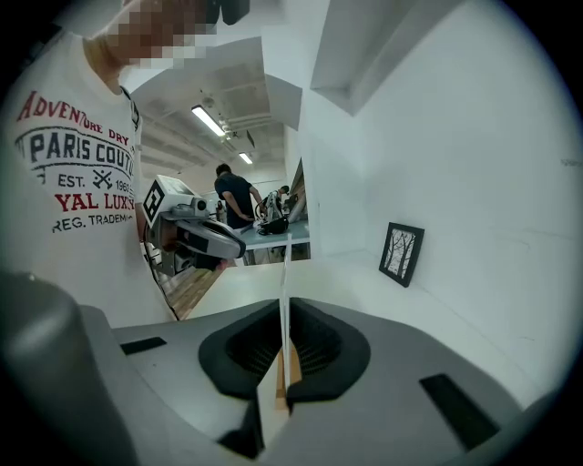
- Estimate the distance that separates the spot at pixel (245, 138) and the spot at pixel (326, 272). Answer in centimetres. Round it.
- around 381 centimetres
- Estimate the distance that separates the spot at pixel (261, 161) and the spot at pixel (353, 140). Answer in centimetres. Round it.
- around 511 centimetres
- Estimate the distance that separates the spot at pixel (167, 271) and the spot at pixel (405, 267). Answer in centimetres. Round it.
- around 52 centimetres
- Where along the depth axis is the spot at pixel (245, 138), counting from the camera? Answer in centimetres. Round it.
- around 303 centimetres
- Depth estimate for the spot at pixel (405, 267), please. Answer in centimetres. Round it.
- around 29 centimetres
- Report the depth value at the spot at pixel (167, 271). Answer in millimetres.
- around 187 millimetres
